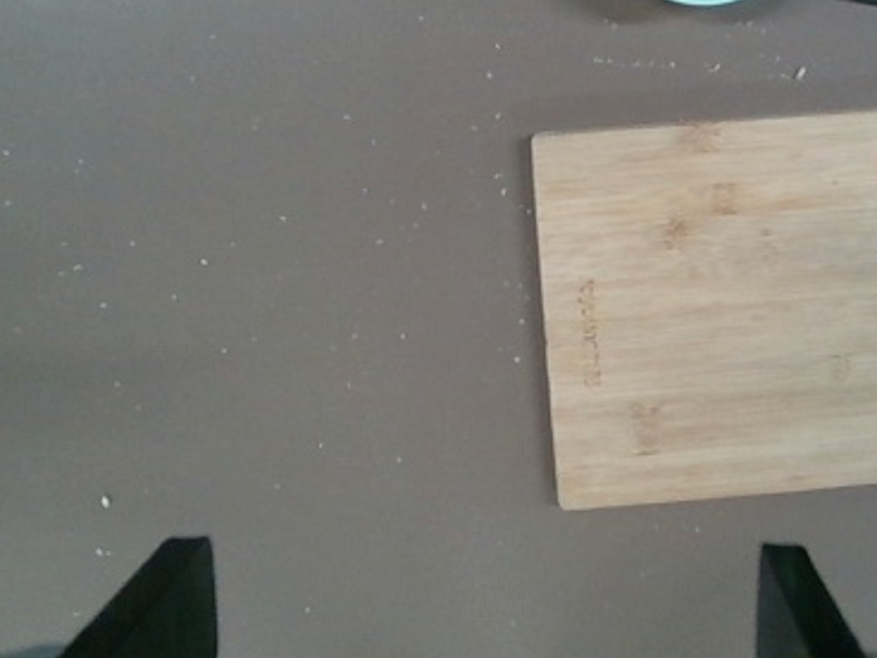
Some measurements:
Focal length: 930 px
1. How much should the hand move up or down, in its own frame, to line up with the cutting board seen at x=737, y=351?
down 6.0 cm
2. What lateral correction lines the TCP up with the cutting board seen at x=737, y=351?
right 12.5 cm
